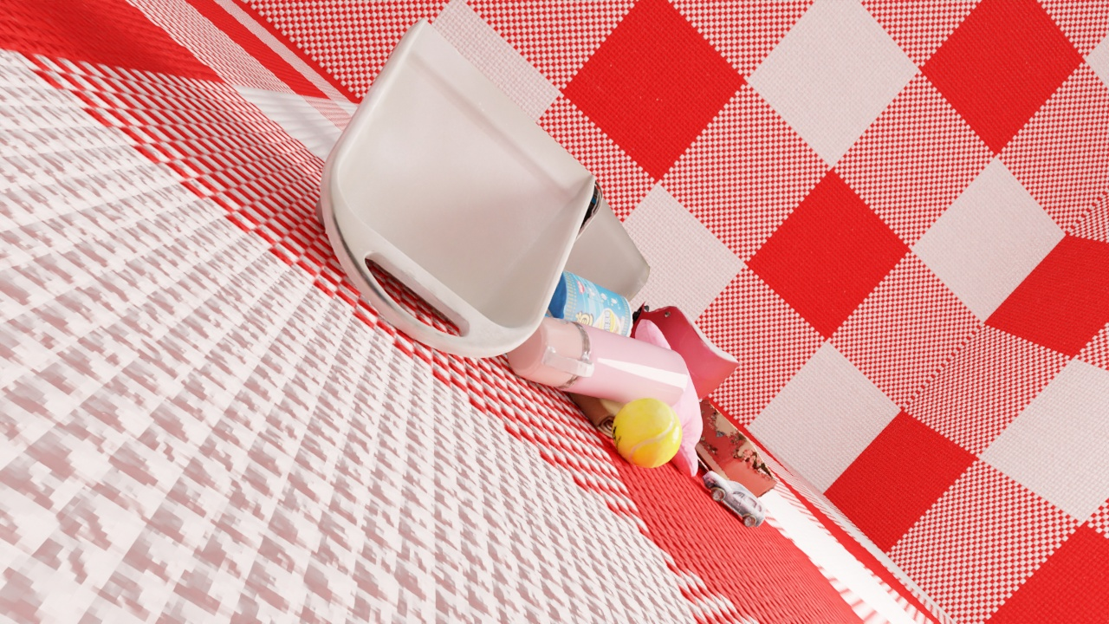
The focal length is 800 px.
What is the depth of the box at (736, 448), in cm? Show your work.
Endpoints: (700, 411), (776, 482)
Physical size ≈ 14.5 cm
Size in the image = √((776 - 700)² + (482 - 411)²) = 104 px
Depth = focal length · physical size / size in the image = 800 · 14.5 / 104 = 111.5 cm
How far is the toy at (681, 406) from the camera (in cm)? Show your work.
Endpoints: (646, 319), (695, 476)
Physical size ≈ 20.1 cm
Size in the image = √((695 - 646)² + (476 - 319)²) = 164 px
Depth = focal length · physical size / size in the image = 800 · 20.1 / 164 = 98.0 cm
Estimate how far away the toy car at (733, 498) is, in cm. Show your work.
Endpoints: (704, 473), (763, 520)
Physical size ≈ 9.2 cm
Size in the image = √((763 - 704)² + (520 - 473)²) = 75 px
Depth = focal length · physical size / size in the image = 800 · 9.2 / 75 = 98.1 cm
